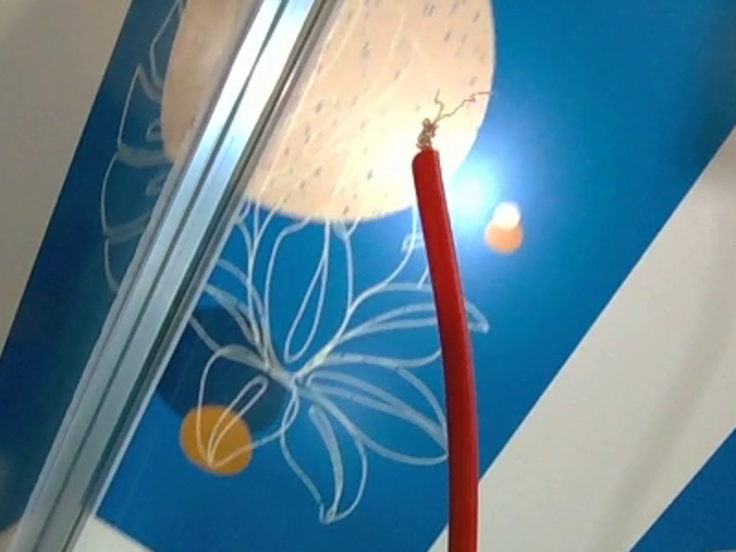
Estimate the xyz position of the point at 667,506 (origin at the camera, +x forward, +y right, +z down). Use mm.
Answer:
(492, 216, 167)

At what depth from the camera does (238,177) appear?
509 millimetres

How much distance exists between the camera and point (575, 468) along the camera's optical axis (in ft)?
1.66

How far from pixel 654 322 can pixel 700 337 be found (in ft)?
0.11

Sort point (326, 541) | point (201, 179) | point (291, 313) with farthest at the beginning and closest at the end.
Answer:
point (326, 541), point (291, 313), point (201, 179)

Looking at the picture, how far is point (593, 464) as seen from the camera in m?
0.50

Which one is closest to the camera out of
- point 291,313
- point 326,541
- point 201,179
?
point 201,179

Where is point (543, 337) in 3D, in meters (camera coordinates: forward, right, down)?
(0.490, 0.122, 0.043)

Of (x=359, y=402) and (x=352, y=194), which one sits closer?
(x=352, y=194)

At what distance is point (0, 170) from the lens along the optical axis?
34.6 cm

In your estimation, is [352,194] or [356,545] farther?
[356,545]

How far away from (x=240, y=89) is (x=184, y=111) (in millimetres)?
38

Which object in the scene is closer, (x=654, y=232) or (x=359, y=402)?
(x=654, y=232)

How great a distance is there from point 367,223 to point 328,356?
104mm

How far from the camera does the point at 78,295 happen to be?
47.6 cm

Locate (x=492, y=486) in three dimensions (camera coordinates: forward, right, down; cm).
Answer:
(52.5, 9.3, 15.8)

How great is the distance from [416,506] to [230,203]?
0.26 meters

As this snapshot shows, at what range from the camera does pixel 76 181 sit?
406mm

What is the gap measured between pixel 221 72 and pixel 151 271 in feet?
0.47

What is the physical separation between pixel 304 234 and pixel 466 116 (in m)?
0.14

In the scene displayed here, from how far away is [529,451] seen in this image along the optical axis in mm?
511

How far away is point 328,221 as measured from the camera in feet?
1.69

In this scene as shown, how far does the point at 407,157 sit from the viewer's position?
48.9 centimetres
